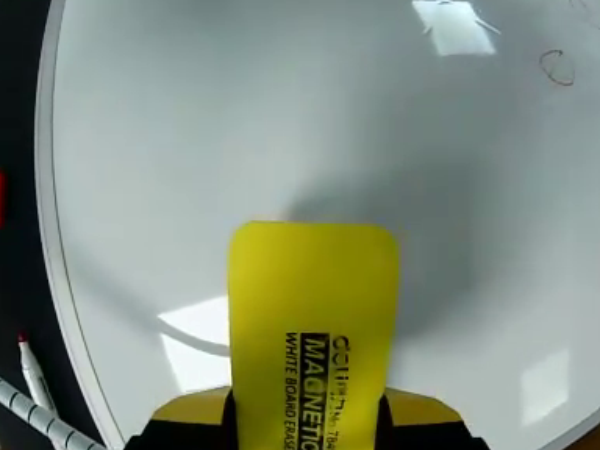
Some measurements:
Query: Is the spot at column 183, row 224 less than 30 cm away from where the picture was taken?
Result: Yes.
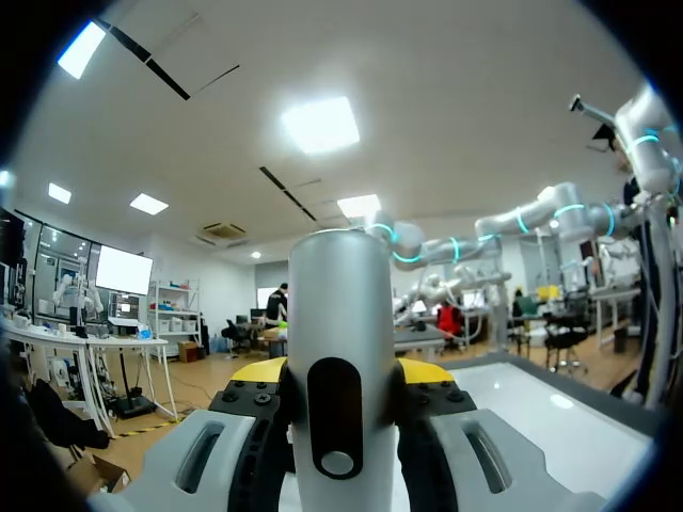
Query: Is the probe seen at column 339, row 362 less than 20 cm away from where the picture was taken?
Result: Yes.
